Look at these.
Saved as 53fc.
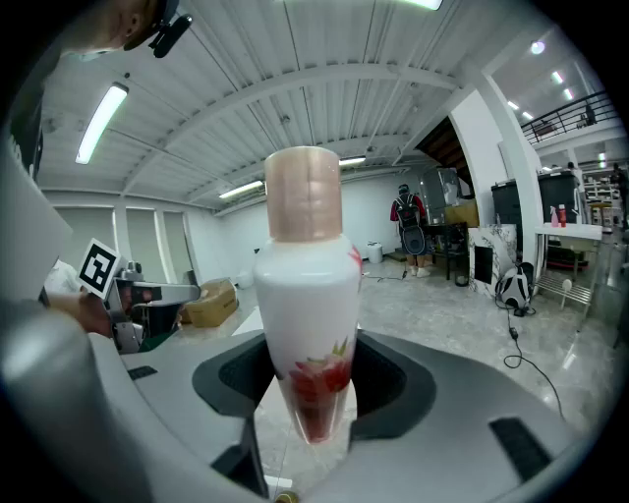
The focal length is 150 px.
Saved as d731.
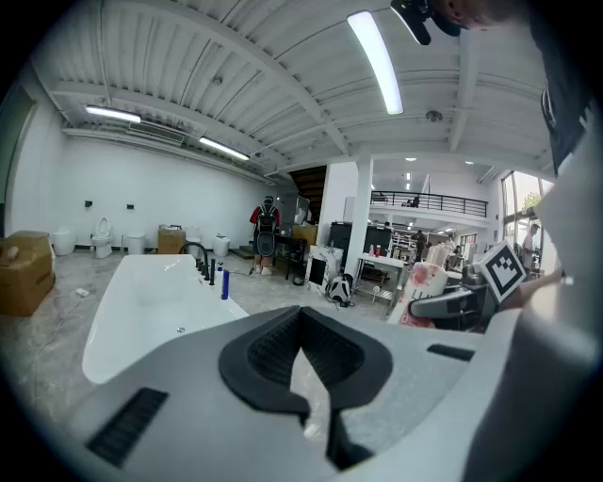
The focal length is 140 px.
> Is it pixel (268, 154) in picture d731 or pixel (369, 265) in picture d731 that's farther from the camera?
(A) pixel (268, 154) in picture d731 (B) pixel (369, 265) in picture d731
A
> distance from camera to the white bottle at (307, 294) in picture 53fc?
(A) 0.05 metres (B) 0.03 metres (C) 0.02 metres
A
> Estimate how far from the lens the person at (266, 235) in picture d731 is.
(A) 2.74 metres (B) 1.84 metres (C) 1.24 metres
A
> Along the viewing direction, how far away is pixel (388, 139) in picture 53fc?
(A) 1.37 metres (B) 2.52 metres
B
